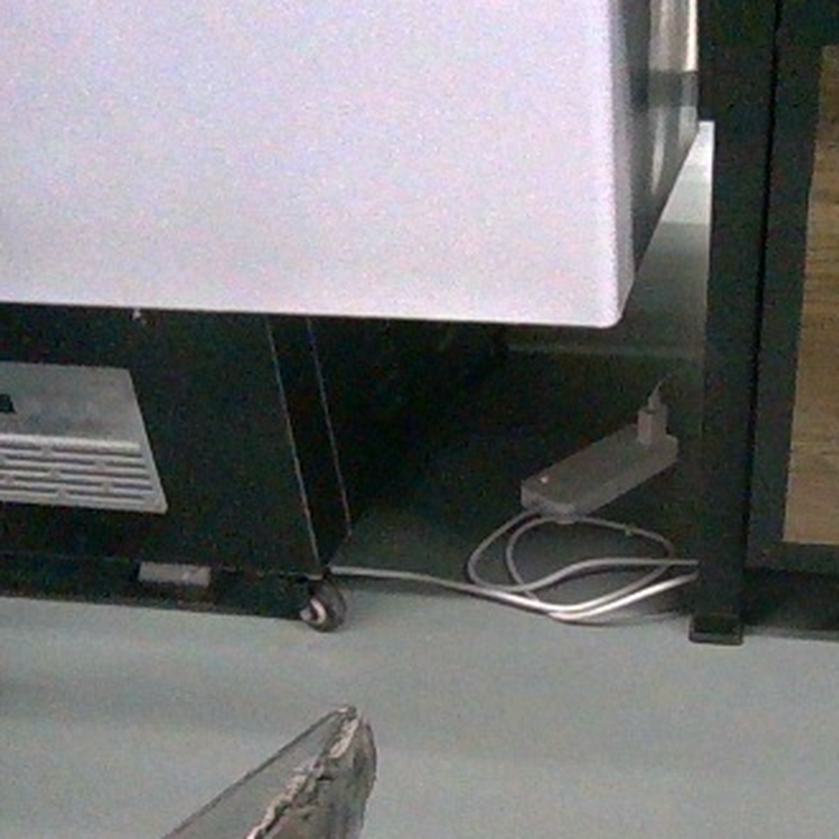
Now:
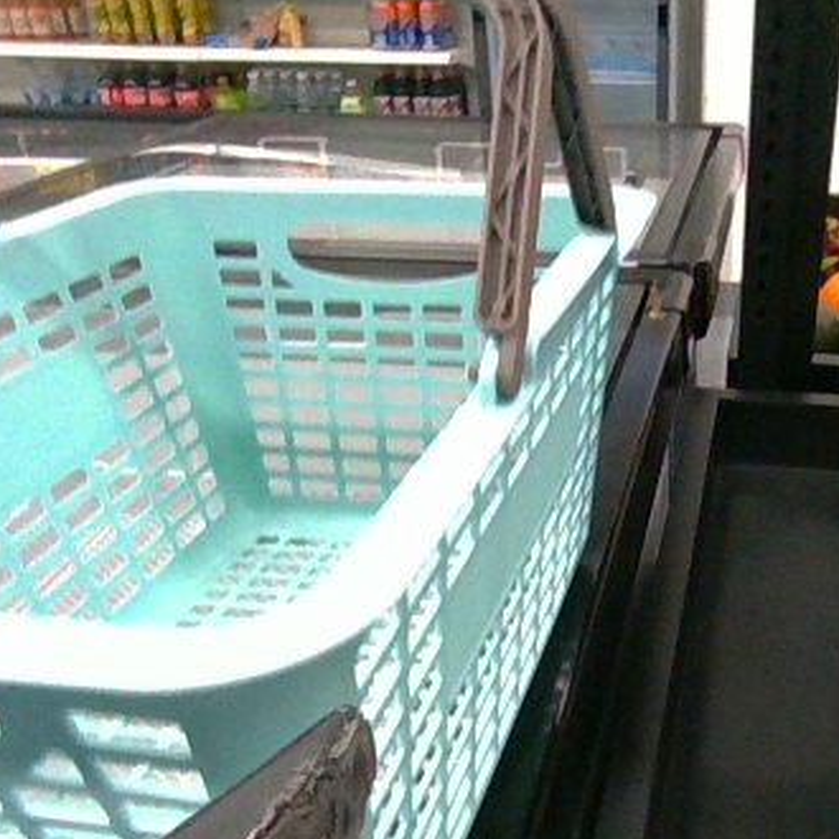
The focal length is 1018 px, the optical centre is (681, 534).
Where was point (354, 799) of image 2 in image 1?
on the gripper
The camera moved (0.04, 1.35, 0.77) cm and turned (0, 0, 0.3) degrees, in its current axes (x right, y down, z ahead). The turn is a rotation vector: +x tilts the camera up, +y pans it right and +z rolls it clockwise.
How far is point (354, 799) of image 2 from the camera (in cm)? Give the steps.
Same point in image 1: it moves with the camera, so can't triangulate
Depth ≈ 9.7 cm
